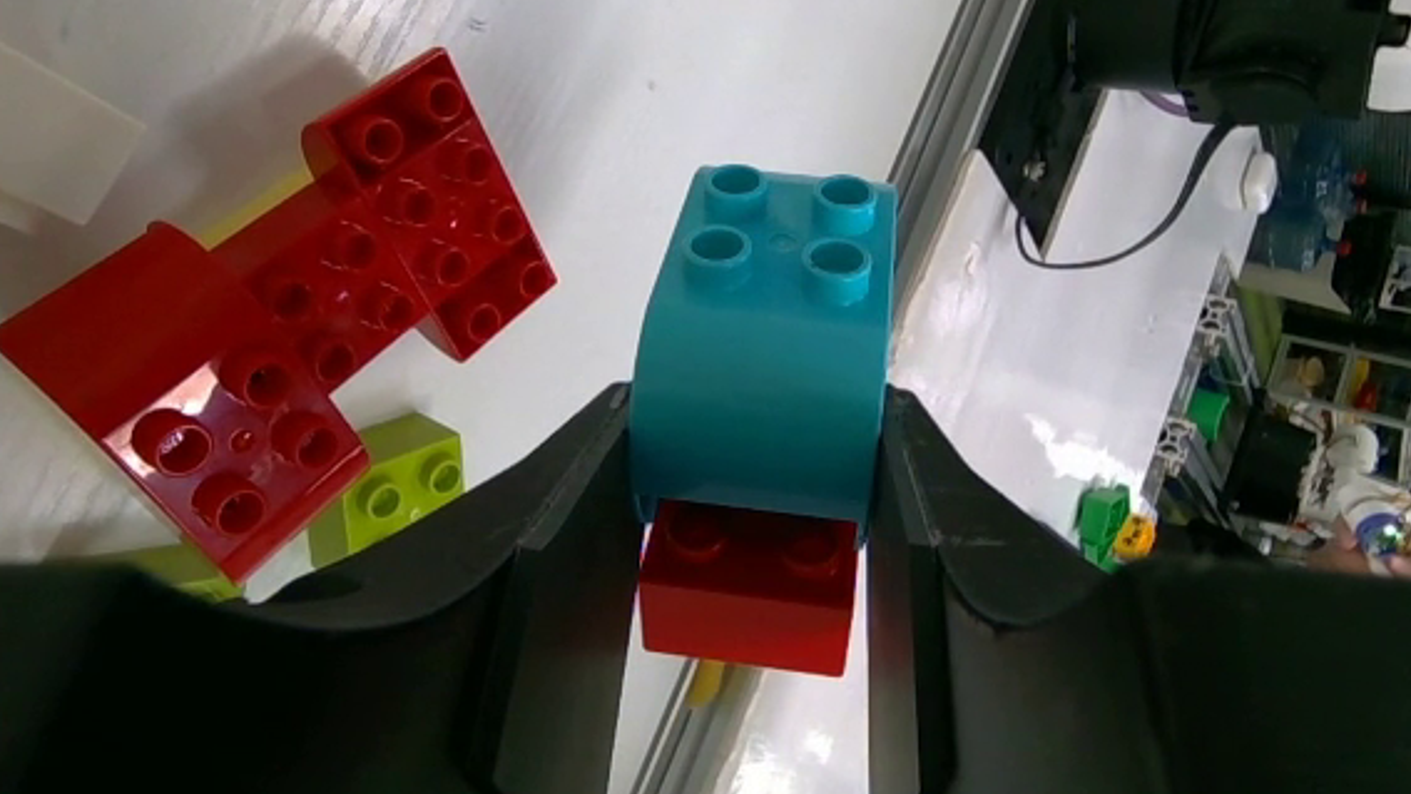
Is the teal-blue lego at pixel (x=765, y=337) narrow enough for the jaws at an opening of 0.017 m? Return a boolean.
False
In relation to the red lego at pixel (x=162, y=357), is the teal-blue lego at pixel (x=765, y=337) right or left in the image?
Right
